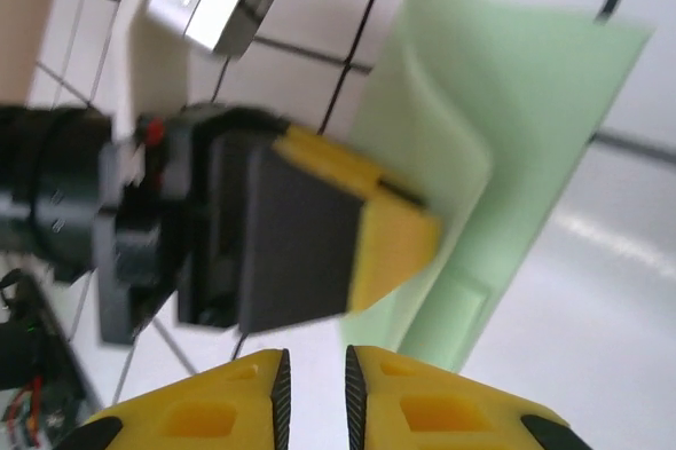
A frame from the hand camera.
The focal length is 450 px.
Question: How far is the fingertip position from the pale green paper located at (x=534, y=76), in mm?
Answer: 129 millimeters

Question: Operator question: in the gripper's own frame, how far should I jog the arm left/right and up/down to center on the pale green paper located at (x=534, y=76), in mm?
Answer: 77 millimeters to the right, then 42 millimeters up

